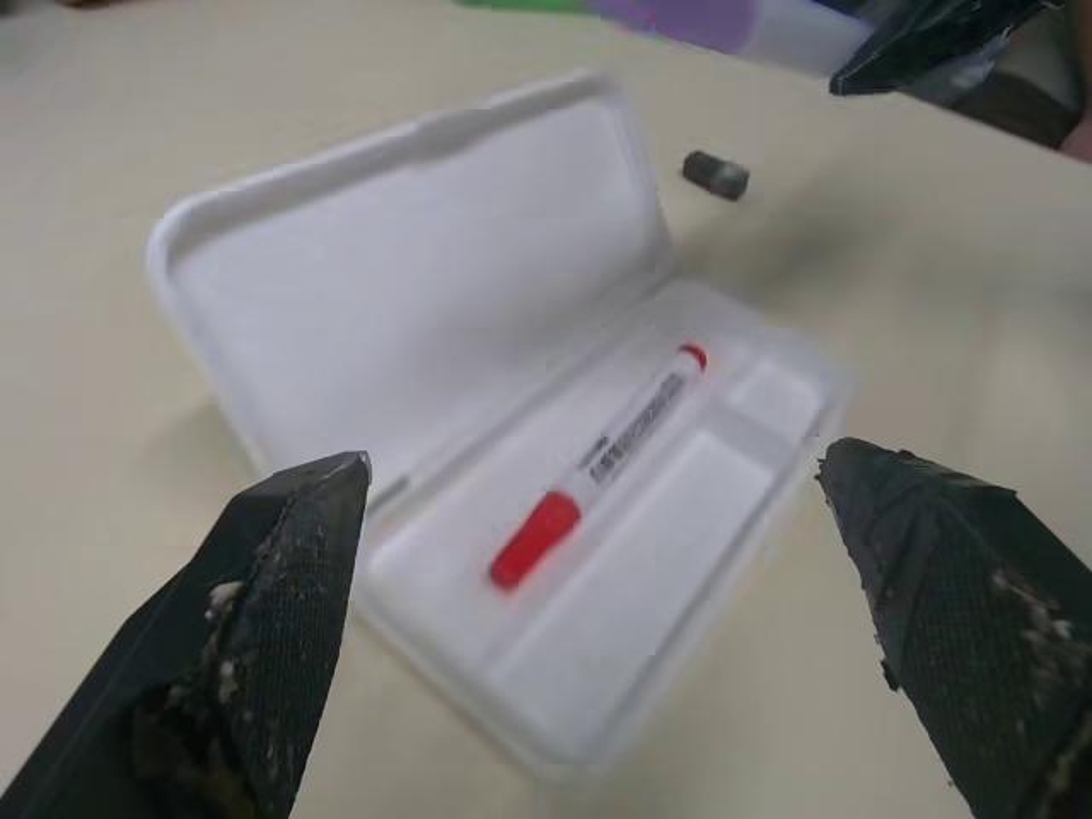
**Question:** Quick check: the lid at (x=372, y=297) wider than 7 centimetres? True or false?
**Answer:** true

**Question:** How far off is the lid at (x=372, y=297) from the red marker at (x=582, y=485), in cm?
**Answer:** The lid at (x=372, y=297) lies at a distance from the red marker at (x=582, y=485) of about 8.3 centimetres.

